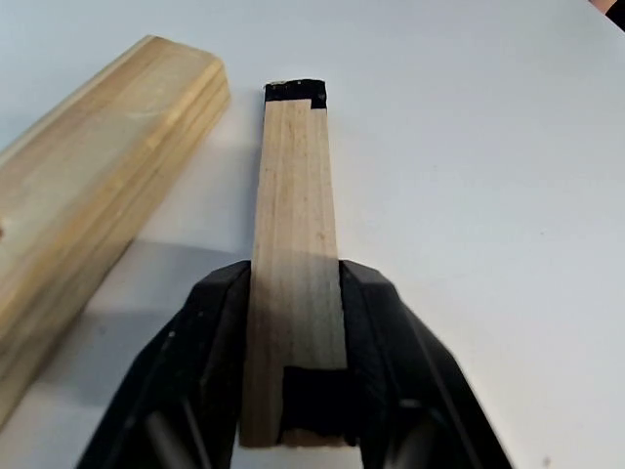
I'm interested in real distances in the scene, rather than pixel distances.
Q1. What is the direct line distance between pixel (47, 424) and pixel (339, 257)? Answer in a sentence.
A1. They're about 9.6cm apart.

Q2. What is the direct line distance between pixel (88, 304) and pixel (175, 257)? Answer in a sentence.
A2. They're about 2.9cm apart.

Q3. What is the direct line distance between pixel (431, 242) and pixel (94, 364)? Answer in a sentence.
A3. They're about 11.9cm apart.

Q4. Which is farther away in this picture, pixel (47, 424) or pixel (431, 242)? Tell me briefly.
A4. Probably pixel (431, 242).

